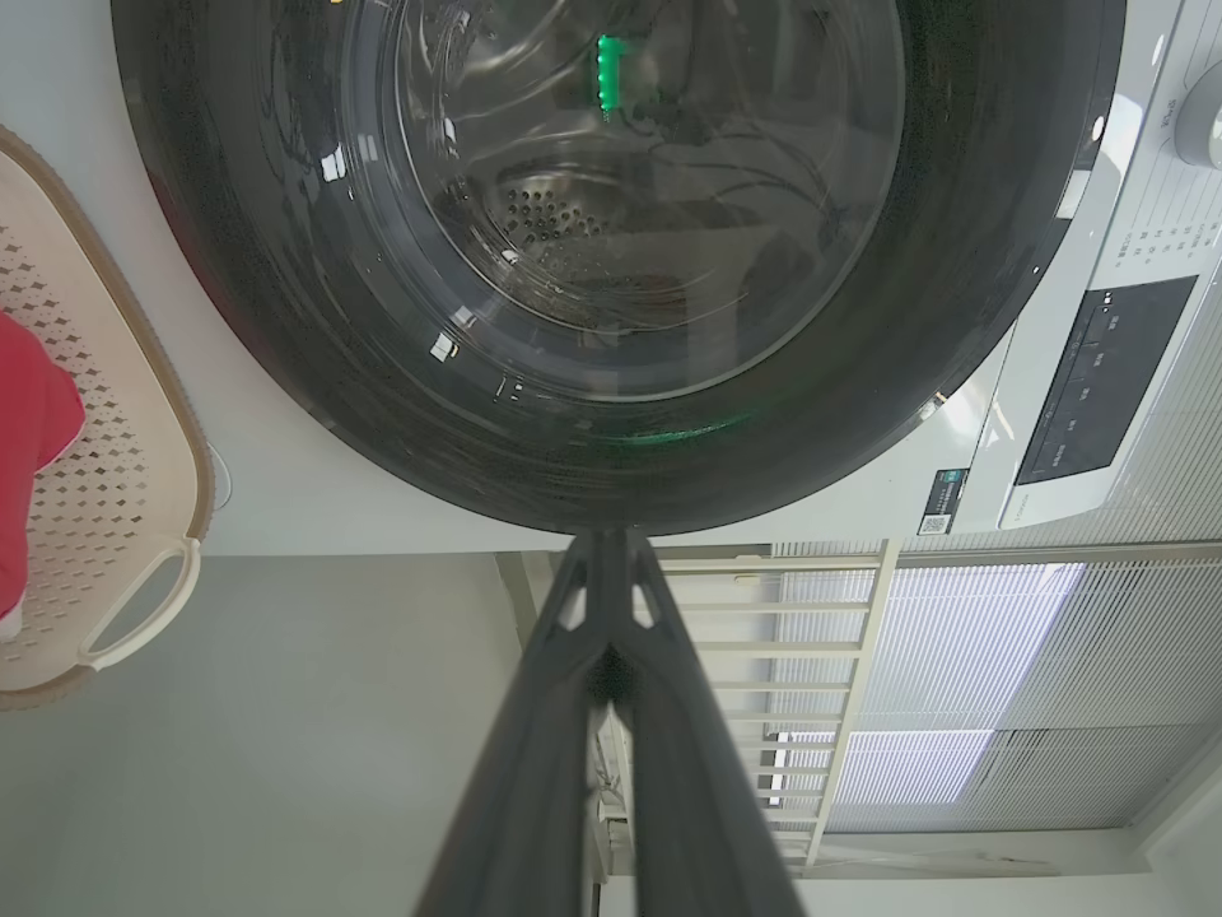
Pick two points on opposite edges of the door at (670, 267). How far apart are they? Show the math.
Actual size ≈ 46.2 cm
Endpoints: (192, 267), (1045, 267)
Apparent size = 1045 - 192 = 853 px
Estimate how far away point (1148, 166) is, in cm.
32.9
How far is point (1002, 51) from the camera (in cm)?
27.1
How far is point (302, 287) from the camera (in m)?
0.354
